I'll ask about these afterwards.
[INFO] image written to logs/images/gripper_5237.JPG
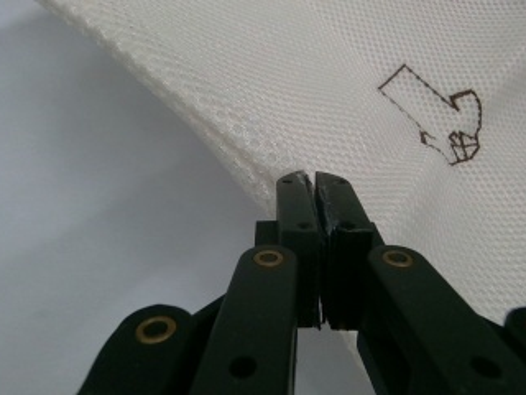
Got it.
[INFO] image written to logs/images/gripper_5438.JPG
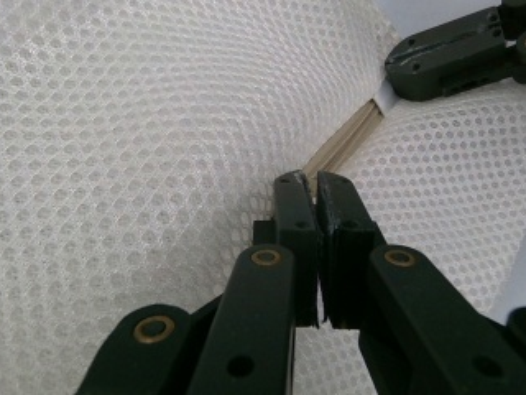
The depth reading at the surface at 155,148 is 9.6 centimetres.
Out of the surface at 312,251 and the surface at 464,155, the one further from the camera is the surface at 464,155.
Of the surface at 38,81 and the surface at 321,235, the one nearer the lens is the surface at 321,235.
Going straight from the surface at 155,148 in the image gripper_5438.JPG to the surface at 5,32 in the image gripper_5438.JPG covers 5.8 centimetres.
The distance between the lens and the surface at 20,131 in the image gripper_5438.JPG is 10.4 centimetres.
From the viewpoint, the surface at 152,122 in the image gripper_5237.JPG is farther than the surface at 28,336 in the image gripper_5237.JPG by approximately 3.7 centimetres.
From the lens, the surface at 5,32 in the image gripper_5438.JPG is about 10.5 centimetres away.
